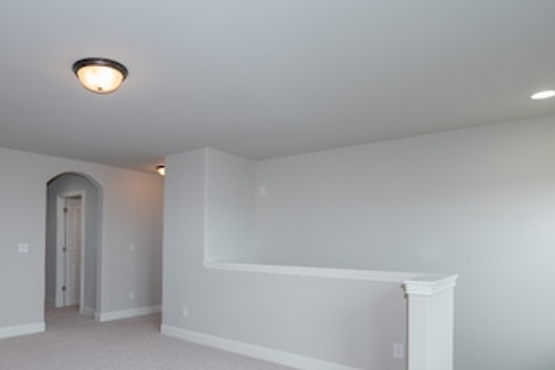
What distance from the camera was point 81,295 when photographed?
6.46 meters

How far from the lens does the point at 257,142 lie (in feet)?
16.7

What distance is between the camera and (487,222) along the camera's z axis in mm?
4628

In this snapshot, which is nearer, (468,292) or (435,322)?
(435,322)

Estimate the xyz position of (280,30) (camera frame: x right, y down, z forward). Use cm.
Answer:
(-3, -84, 254)

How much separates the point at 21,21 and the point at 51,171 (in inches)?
143

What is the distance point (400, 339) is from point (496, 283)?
4.18 feet

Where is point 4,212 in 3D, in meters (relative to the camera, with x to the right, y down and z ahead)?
(-3.39, 0.31, 4.68)

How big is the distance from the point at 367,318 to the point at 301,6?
2739mm

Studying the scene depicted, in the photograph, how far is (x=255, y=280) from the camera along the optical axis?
15.2 ft

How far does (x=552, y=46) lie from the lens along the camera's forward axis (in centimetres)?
304

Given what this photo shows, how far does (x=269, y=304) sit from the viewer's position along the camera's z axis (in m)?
4.48

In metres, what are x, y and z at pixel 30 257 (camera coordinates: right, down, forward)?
(-3.21, 0.92, 4.90)

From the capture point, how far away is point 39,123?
3820mm

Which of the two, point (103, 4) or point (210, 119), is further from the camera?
point (210, 119)

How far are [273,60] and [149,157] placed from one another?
3210 mm

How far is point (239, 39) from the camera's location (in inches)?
102

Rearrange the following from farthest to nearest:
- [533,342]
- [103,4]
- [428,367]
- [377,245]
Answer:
1. [377,245]
2. [533,342]
3. [428,367]
4. [103,4]

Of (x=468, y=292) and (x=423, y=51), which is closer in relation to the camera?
(x=423, y=51)

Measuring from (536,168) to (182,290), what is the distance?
3.79 meters

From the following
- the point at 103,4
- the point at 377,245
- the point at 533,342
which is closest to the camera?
the point at 103,4

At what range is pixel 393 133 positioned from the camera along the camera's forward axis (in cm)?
491

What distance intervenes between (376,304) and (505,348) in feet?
4.55
